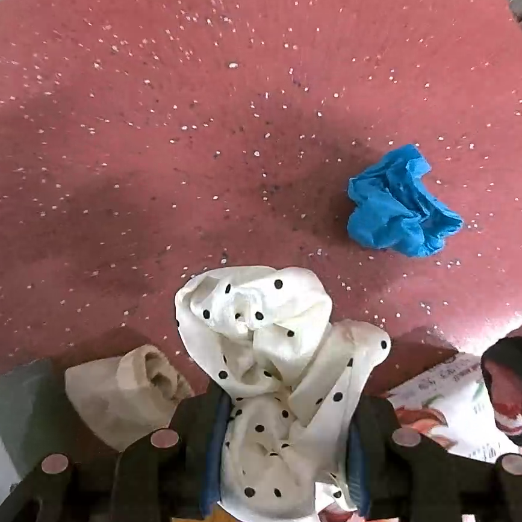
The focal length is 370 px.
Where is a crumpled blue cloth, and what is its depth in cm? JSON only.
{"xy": [398, 202], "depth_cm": 22.5}
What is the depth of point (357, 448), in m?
0.079
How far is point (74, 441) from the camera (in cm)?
22.5
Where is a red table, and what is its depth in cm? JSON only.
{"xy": [173, 106], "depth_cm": 25.9}
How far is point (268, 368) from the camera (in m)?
0.098
